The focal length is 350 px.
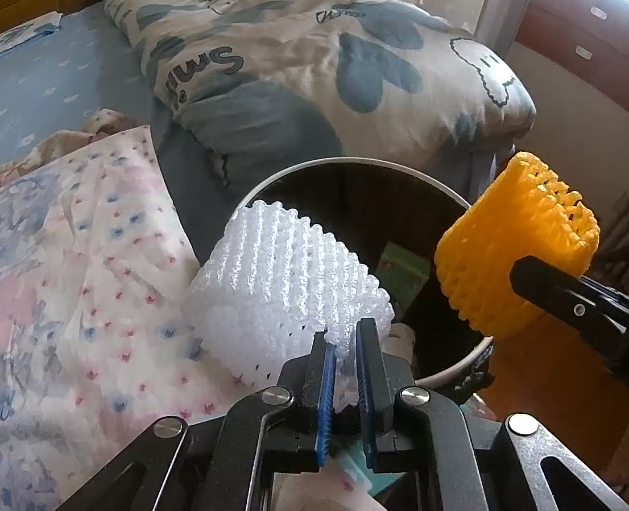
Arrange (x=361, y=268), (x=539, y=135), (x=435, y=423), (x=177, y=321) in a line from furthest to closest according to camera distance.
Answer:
(x=539, y=135)
(x=177, y=321)
(x=361, y=268)
(x=435, y=423)

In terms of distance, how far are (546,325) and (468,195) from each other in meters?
0.676

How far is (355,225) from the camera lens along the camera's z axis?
13.34 inches

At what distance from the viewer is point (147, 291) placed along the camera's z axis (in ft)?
0.719

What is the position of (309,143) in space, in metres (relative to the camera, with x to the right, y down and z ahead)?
(-0.007, -0.114, 0.345)

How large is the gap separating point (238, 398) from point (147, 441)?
12.3cm

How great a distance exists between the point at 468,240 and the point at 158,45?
678 mm

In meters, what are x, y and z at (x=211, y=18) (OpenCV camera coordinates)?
(-0.249, -0.537, 0.647)

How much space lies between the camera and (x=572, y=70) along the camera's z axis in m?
0.950

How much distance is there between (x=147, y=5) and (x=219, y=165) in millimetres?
903

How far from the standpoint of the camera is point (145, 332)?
0.200 m

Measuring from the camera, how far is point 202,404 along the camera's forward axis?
0.176 m

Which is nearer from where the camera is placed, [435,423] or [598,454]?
[435,423]

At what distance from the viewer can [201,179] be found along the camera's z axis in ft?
1.301

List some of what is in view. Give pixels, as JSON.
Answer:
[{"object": "white foam net", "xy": [290, 288]}, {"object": "bin", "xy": [464, 359]}]

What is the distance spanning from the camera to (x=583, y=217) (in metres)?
0.123

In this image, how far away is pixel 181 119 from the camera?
0.383 meters

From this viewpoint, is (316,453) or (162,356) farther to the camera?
(162,356)
